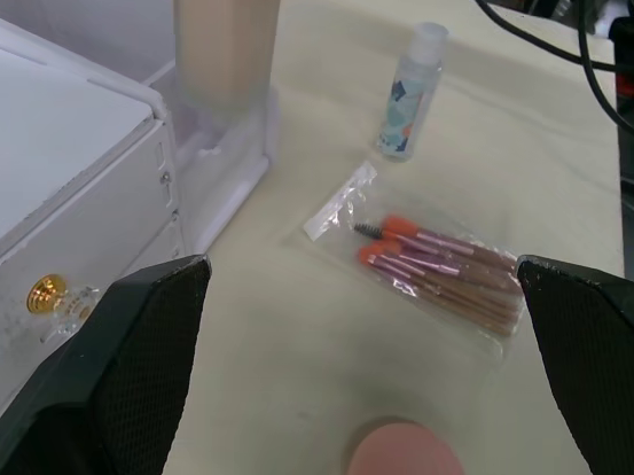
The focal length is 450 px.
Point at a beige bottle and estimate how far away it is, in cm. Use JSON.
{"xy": [226, 0], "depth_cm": 18.3}
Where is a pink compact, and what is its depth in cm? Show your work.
Pixel: (402, 470)
Endpoints: (349, 467), (461, 467)
Size in pixels = 461 - 349 = 112 px
True size: about 5.3 cm
Depth = focal length * true size / size in pixels = 450 * 5.3 / 112 = 21.3 cm
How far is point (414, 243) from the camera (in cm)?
30.8
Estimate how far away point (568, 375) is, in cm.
8.0
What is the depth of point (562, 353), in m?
0.08
